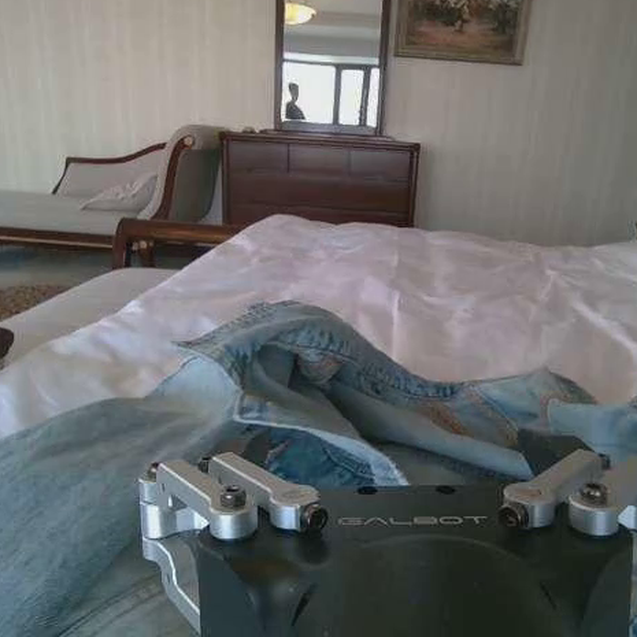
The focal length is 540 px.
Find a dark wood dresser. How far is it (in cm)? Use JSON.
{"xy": [332, 178], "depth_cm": 315.3}
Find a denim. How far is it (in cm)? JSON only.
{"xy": [33, 514], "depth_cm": 25.4}
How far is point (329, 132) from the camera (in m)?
3.487
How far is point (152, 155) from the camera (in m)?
3.482
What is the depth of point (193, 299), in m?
0.897
